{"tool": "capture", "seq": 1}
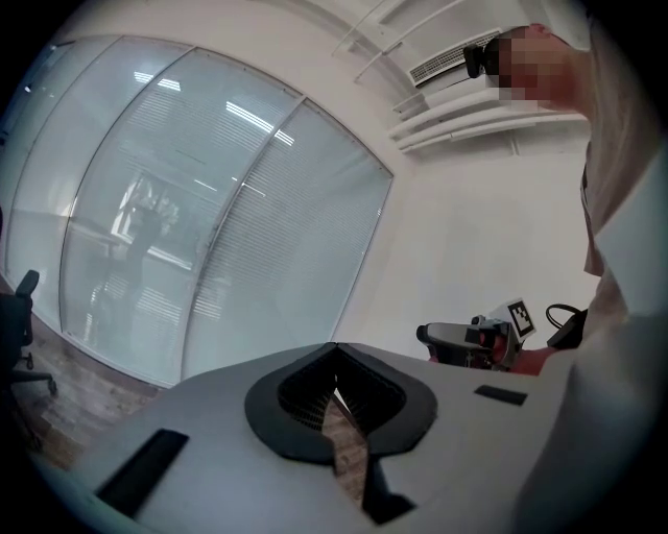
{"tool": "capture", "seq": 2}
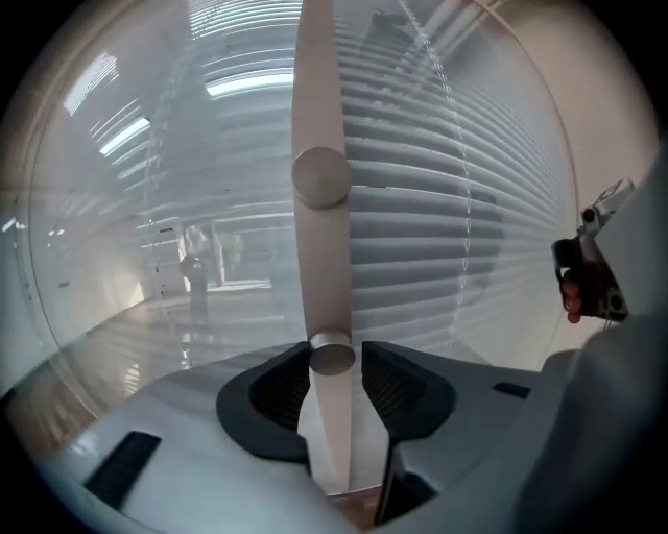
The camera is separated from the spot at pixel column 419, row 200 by 0.14 meters.
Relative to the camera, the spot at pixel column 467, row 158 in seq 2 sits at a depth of 0.14 meters.
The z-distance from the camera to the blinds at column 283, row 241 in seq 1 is 1.02 meters.
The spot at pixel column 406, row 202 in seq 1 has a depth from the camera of 1.61 meters.
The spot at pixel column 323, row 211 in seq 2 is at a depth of 0.09 meters.
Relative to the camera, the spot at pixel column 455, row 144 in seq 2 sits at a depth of 0.13 meters.
